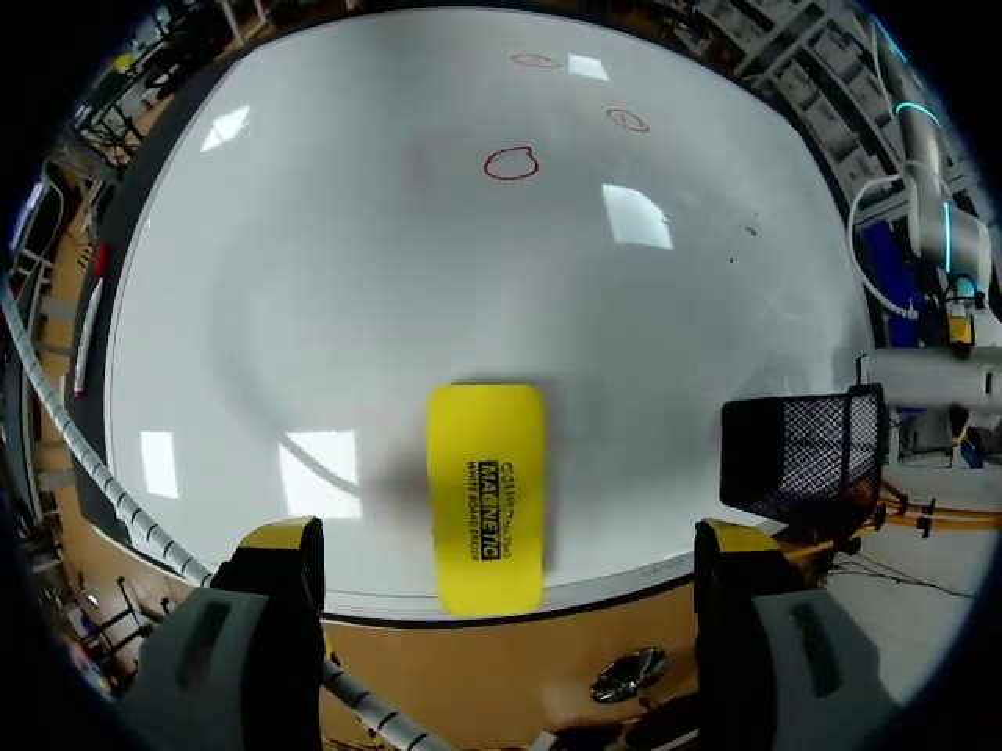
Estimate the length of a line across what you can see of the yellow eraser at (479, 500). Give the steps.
Physical size ≈ 4.7 cm
Opposite edges: (432, 500), (544, 500)
Size in the image = 544 - 432 = 112 px
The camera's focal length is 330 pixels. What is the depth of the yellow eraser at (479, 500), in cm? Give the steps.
Depth = focal length * physical size / size in the image = 330 * 4.7 / 112 = 13.8 cm
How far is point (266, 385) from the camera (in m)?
0.14
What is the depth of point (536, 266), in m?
0.17
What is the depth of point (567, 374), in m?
0.17
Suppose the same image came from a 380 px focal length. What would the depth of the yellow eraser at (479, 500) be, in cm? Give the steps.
Depth = focal length * physical size / size in the image = 380 * 4.7 / 112 = 15.9 cm
